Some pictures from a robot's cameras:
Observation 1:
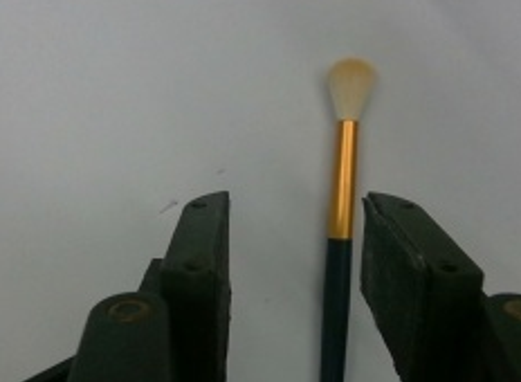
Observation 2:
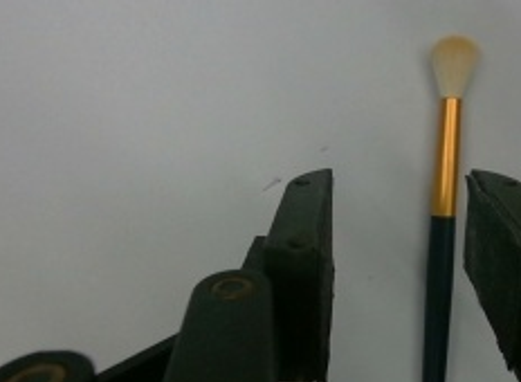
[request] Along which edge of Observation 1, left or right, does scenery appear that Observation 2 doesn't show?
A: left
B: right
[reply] B
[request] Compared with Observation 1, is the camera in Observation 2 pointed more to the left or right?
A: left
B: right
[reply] A
